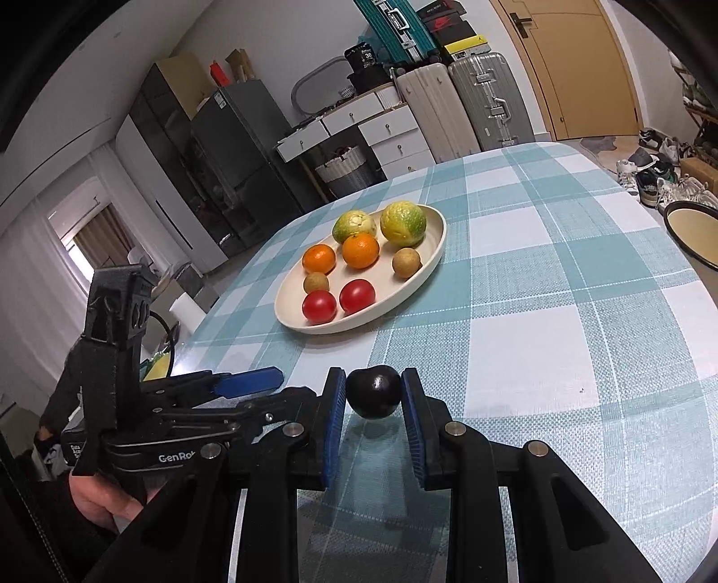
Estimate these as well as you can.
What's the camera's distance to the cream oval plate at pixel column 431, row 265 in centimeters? 19.8
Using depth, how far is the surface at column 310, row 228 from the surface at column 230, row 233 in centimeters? 282.6
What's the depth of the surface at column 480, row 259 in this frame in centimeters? 21.3
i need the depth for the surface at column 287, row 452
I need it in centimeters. 6.6
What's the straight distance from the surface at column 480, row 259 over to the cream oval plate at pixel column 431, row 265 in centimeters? 4.9
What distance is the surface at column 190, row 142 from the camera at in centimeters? 200.0
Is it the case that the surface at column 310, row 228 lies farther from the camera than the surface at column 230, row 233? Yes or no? no
